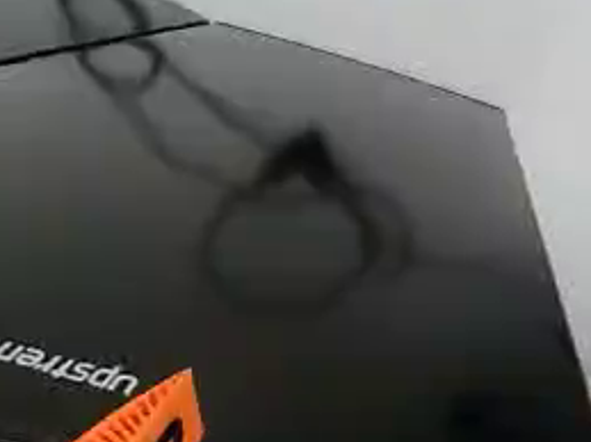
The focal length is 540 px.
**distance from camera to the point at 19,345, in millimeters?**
235

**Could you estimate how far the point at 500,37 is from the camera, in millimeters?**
813

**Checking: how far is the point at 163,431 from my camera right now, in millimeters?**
162

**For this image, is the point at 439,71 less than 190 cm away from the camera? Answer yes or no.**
Yes

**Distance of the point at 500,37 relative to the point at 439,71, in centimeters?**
10.6

